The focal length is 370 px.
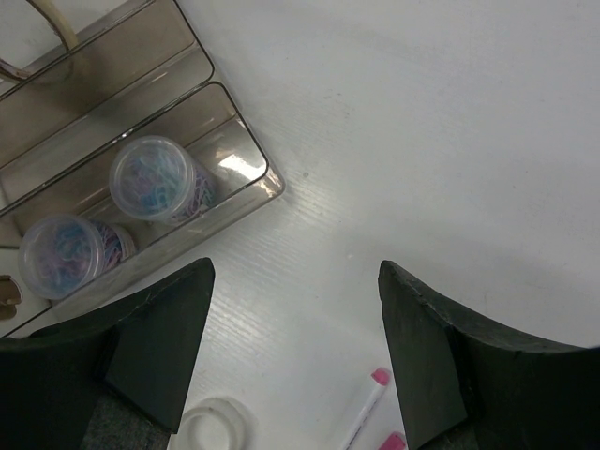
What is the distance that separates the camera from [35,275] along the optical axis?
0.257m

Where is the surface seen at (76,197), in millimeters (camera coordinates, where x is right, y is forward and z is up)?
(-194, 306, 22)

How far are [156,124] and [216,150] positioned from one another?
0.055 metres

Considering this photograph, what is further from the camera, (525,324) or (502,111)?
(502,111)

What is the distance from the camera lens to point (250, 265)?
0.951 ft

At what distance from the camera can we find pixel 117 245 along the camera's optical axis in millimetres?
276

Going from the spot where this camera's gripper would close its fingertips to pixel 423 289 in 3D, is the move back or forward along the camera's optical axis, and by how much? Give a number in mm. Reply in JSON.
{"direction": "back", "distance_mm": 39}

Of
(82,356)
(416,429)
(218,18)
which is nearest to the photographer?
(82,356)

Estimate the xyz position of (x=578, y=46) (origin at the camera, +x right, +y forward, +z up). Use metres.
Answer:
(0.207, 0.278, 0.135)

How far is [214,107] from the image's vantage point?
283mm

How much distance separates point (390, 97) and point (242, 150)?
4.97 inches

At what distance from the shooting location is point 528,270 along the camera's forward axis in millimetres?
264

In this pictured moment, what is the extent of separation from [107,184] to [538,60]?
35.8cm

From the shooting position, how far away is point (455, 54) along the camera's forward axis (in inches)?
11.41

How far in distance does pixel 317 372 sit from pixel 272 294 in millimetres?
67

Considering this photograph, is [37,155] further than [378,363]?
Yes

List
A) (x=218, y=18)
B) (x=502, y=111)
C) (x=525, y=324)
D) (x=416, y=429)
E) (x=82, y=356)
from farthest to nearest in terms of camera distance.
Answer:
(x=218, y=18), (x=502, y=111), (x=525, y=324), (x=416, y=429), (x=82, y=356)

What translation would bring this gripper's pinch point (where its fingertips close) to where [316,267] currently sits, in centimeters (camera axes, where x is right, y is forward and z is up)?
(1.2, 13.4, -1.6)

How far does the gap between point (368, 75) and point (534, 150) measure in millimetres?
139

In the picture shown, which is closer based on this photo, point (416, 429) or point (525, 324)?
point (416, 429)

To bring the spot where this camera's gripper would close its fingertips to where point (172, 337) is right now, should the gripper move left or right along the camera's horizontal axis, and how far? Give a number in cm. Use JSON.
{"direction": "left", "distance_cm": 3.4}

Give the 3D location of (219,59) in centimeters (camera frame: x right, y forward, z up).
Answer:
(-7.6, 31.5, 14.1)

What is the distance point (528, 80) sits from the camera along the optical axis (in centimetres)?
28.0

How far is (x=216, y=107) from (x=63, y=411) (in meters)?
0.255

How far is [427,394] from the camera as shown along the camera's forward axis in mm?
87

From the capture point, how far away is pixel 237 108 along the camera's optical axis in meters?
0.307

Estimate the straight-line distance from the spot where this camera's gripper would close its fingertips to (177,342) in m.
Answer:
0.054
